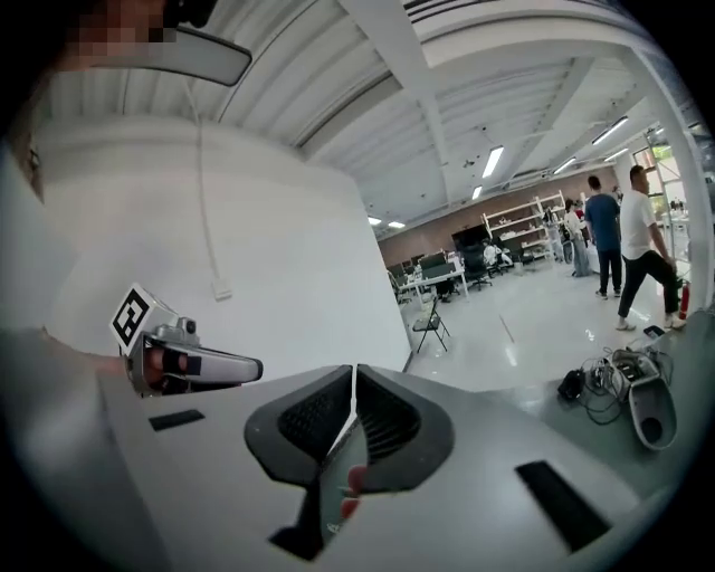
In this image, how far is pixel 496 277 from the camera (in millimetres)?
4426

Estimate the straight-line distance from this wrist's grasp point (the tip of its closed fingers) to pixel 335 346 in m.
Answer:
1.238

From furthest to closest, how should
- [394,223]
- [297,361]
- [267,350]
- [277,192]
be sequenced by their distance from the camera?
[394,223], [277,192], [297,361], [267,350]

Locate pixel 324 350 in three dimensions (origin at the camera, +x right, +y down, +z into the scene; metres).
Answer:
(-0.242, 0.491, 1.152)

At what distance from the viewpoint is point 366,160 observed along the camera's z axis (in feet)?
6.724

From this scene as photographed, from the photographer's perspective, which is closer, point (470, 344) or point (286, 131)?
point (286, 131)

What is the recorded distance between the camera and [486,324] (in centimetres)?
240.6

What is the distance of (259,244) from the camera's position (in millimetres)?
944

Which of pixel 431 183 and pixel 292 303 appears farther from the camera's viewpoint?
pixel 431 183

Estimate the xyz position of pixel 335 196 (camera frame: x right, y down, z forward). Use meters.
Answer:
(-0.253, -0.970, 1.773)

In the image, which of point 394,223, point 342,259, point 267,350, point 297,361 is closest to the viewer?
point 267,350

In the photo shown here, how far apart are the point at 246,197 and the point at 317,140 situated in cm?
96.1

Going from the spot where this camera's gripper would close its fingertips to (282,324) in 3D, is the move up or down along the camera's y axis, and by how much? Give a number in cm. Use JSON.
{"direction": "down", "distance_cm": 20.3}

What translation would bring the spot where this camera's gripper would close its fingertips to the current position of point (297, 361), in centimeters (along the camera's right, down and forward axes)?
(-36.9, 44.2, 85.4)

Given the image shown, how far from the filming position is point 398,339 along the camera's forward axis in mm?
2156

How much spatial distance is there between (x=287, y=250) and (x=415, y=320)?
11.374ft

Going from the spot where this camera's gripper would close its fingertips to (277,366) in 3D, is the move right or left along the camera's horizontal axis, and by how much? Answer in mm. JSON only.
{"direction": "left", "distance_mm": 451}

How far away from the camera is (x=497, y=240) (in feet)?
14.569

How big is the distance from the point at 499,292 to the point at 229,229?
487.5 centimetres

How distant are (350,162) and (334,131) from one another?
0.846 metres

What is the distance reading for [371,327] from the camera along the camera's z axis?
1.702m

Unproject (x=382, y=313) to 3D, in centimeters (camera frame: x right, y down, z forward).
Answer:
(29.1, 37.3, 197.1)

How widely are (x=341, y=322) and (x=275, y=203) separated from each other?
105.4 centimetres

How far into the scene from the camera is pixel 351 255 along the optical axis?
173.6 cm

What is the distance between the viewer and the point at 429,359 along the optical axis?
2.215 m

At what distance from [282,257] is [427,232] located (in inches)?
186.17

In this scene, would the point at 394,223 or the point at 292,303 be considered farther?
the point at 394,223
